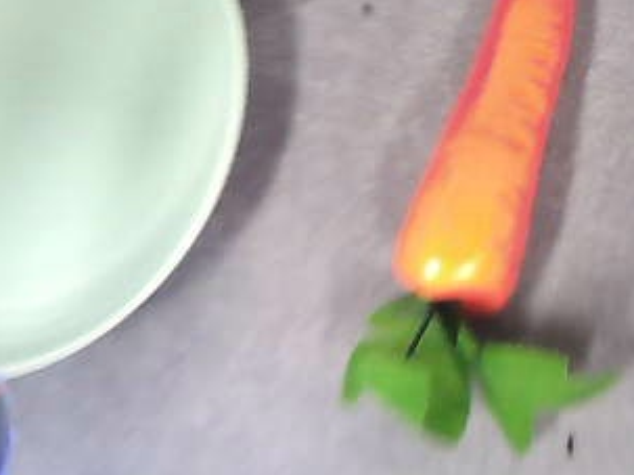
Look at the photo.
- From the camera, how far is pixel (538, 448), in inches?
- Looking through the camera, pixel (538, 448) is about 11.6in away.
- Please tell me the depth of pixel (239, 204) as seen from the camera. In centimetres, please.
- The depth of pixel (239, 204) is 33.7cm.
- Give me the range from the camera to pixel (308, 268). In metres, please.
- Relative to the camera, pixel (308, 268) sits at a depth of 0.326m.
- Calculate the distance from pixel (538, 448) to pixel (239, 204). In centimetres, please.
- The segment joining pixel (538, 448) and pixel (239, 204) has a length of 13.2cm.
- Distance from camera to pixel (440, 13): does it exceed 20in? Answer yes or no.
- No
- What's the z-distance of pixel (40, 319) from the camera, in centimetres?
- The range from the camera to pixel (40, 319) is 35.0cm.
